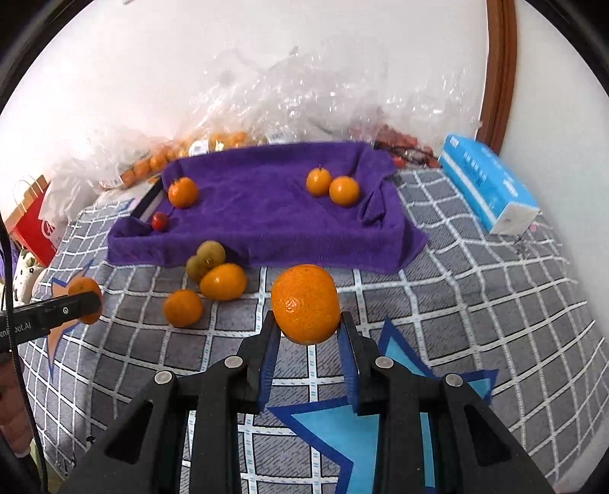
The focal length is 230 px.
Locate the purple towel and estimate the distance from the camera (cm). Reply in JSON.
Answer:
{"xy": [266, 220], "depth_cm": 25.7}

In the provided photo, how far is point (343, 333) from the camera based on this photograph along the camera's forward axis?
0.096 meters

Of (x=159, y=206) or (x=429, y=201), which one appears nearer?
(x=429, y=201)

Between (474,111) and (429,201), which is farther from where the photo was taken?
(474,111)

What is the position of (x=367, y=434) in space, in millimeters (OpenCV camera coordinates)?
(38, 113, 116)

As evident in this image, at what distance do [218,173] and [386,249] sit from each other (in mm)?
287

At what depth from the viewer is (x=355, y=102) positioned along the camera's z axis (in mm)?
280

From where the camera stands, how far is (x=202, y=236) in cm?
20.0

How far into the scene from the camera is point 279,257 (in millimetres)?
207

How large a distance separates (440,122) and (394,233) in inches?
13.18

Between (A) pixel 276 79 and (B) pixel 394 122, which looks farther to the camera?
(B) pixel 394 122

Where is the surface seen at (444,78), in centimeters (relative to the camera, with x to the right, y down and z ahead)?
(25.3, -33.8, 28.3)

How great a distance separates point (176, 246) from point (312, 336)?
0.178m

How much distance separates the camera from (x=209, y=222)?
0.264 m

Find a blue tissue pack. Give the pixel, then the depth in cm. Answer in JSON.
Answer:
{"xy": [489, 188], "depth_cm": 20.9}

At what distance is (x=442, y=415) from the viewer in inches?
2.02

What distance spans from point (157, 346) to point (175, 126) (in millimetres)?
500

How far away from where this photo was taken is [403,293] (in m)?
0.184

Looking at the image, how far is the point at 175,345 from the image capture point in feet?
0.546
